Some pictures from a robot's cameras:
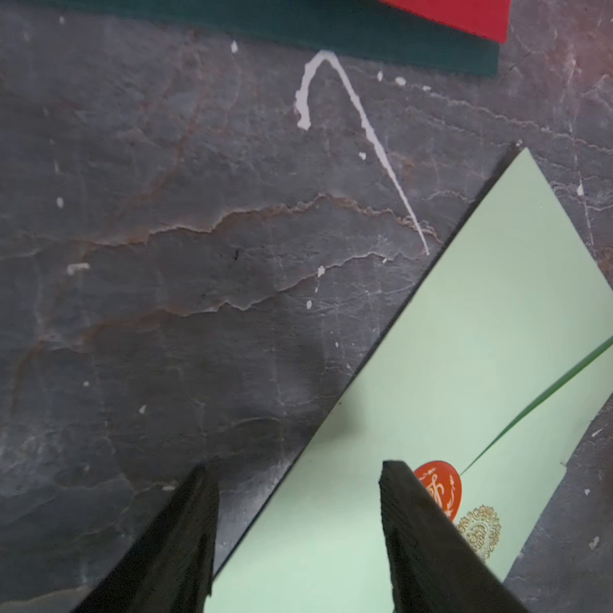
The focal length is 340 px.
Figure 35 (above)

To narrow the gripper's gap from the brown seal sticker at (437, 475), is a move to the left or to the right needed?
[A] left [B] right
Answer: B
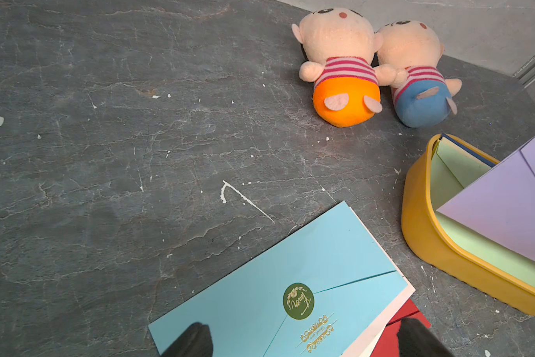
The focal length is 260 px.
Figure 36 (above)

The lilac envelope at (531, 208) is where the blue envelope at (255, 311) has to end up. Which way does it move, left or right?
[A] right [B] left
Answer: A
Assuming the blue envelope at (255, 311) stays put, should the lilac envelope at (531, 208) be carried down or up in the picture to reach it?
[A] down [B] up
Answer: A
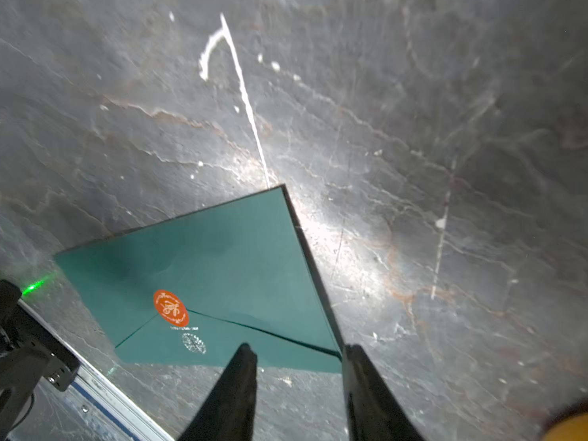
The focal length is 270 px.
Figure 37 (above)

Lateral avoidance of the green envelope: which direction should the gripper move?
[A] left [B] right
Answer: B
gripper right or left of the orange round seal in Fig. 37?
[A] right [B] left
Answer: A
